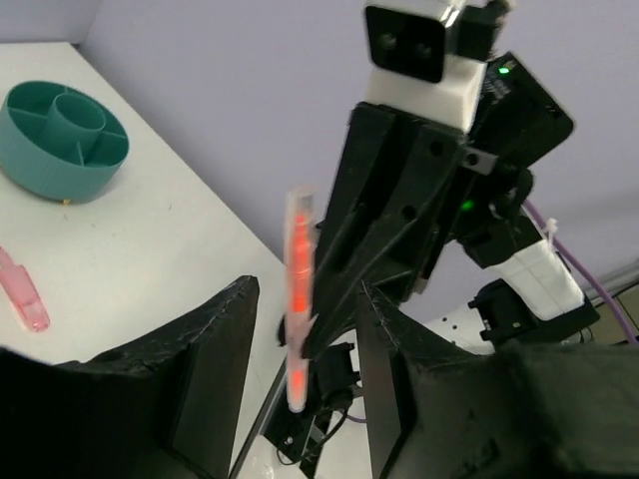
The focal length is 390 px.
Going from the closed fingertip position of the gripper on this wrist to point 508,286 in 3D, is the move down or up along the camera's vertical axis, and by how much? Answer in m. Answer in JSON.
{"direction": "down", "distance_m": 0.040}

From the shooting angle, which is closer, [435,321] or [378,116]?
[378,116]

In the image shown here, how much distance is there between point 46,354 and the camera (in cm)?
43.9

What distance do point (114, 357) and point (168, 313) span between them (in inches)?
21.57

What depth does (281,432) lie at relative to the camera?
598 mm

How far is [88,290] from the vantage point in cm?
51.2

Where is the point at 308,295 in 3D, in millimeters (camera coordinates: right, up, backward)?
(-5, -22, -162)

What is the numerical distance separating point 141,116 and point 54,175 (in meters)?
0.38

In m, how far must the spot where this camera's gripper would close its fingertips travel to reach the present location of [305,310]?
0.02

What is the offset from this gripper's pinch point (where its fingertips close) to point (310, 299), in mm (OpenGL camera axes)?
(2, -9, -30)

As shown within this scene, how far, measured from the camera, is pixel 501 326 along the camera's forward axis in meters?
0.49

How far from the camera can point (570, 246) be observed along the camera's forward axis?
700 millimetres

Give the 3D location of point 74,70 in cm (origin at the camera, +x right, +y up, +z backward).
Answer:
(-44.8, 31.6, -70.8)

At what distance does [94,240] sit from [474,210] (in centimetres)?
51.2

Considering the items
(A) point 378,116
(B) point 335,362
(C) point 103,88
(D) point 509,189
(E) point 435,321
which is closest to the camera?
(A) point 378,116

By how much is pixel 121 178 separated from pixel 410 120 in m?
0.59

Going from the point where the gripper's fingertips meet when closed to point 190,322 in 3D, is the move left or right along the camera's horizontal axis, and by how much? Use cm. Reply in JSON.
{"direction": "left", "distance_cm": 2.6}

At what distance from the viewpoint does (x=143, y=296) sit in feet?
1.86

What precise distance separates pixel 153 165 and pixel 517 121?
2.151 ft

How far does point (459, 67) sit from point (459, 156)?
46 mm

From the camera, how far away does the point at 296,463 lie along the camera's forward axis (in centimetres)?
59.4

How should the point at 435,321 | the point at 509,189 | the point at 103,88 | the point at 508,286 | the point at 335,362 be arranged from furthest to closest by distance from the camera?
the point at 103,88
the point at 335,362
the point at 435,321
the point at 508,286
the point at 509,189

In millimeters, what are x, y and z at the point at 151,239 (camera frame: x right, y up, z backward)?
(-272, 7, -632)

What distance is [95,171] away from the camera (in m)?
0.51

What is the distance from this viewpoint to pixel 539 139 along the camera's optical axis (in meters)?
0.25

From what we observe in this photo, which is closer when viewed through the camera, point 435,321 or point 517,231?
point 517,231
